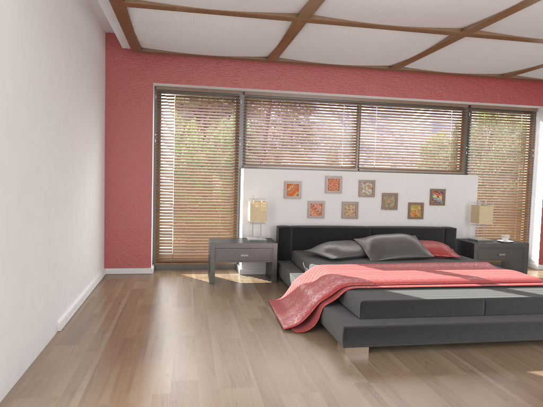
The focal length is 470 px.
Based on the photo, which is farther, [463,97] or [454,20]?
[463,97]

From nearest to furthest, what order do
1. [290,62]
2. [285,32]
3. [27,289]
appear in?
[27,289] < [285,32] < [290,62]

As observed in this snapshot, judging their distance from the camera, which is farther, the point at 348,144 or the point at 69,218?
the point at 348,144

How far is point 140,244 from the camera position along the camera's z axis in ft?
17.1

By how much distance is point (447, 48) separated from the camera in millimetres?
4407

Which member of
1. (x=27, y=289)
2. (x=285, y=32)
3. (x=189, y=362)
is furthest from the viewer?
(x=285, y=32)

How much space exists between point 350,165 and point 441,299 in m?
2.81

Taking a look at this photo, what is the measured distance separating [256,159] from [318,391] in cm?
347

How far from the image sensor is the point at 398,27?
12.5ft

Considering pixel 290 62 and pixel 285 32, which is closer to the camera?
pixel 285 32

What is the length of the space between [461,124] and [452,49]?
1787 millimetres

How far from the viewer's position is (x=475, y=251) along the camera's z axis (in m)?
5.35

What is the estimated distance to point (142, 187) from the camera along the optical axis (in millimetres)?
5174

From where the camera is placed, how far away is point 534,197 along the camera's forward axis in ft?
20.4

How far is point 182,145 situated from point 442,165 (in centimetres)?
325

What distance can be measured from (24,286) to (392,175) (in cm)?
416

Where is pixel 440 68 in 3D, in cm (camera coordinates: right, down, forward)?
(184, -148, 512)

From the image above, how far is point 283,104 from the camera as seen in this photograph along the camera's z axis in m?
5.59

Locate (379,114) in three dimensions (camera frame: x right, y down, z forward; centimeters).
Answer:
(134, -111, 586)

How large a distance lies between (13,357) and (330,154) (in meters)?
4.11

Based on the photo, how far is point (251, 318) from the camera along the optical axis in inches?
146

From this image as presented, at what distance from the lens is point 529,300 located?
339 cm

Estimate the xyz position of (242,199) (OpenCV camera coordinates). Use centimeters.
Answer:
(-34, -5, 537)
